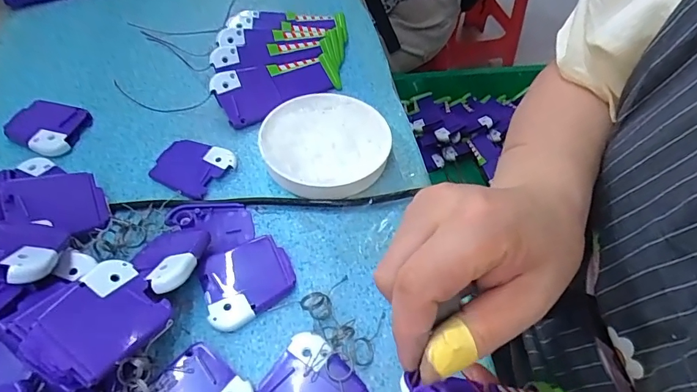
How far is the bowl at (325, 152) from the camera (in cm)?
36.4
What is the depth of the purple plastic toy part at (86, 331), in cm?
23.3
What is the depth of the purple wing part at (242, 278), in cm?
29.6
